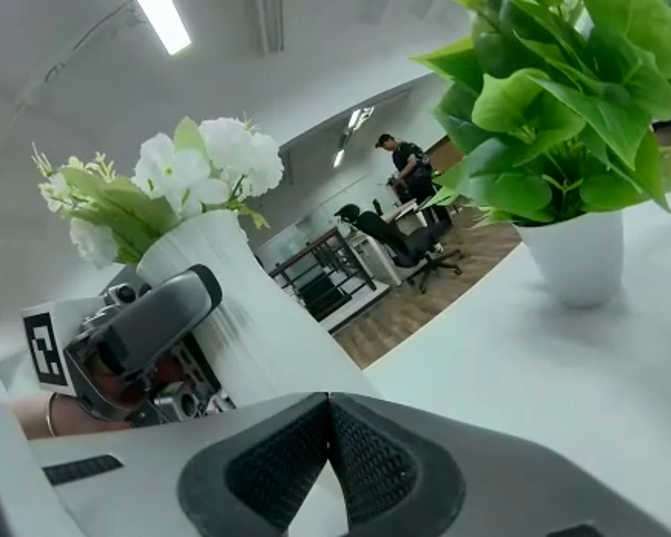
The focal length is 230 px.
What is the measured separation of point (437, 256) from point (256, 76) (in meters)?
3.131

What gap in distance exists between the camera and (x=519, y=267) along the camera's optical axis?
288mm

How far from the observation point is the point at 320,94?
2.624 metres

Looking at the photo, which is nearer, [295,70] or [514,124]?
[514,124]

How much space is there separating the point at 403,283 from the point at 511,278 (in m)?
2.638

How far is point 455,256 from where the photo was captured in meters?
2.406

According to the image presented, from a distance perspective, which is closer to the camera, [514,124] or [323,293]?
[514,124]

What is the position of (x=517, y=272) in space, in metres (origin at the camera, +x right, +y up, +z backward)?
(0.253, -0.003, -0.283)

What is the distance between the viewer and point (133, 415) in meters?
0.107

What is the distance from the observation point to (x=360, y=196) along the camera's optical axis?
5225 mm

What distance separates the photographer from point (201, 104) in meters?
2.422

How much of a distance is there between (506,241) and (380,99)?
8.056 feet

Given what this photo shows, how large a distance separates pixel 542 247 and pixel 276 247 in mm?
4998

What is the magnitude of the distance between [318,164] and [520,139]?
5379mm

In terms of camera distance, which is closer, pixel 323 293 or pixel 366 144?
pixel 323 293

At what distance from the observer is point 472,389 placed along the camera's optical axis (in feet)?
0.595

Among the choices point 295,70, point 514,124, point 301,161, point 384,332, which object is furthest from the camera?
point 301,161

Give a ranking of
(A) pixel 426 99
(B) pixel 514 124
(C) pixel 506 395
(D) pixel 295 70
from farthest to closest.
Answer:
(A) pixel 426 99
(D) pixel 295 70
(C) pixel 506 395
(B) pixel 514 124

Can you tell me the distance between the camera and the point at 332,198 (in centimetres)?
517.0

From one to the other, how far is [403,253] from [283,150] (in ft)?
6.507

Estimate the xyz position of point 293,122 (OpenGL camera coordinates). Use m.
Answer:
(-0.499, 1.807, -2.639)

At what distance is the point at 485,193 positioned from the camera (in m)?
0.146

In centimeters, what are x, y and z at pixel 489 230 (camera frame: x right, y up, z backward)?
(173.8, 44.1, -239.2)
